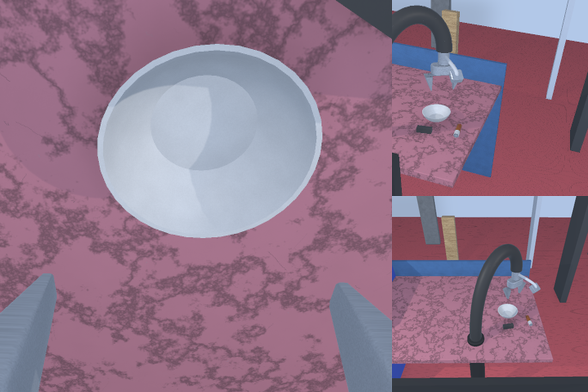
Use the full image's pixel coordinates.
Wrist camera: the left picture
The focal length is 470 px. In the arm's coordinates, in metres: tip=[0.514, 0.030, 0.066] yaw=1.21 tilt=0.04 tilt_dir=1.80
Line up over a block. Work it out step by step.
Block: pixel (378, 3)
Where the gripper would land: (176, 96)
Offset right in the picture ≈ 0.093 m
Offset up in the picture ≈ 0.056 m
Picture right, in the arm's axes = (cos(yaw), sin(yaw)) = (cos(1.21), sin(1.21)) = (0.353, 0.936)
Picture up, in the arm's axes = (-sin(yaw), cos(yaw)) = (-0.936, 0.353)
Move = offset right × picture right + offset up × picture up = 0.093 × (0.353, 0.936) + 0.056 × (-0.936, 0.353) = (-0.020, 0.107) m
Target = tip + move = (0.514, 0.030) + (-0.020, 0.107) = (0.494, 0.137) m
Length of the move = √((-0.020)² + 0.107²) = 0.109 m
Lined up already (within 0.02 m)? 0.109 ≥ 0.02, so no
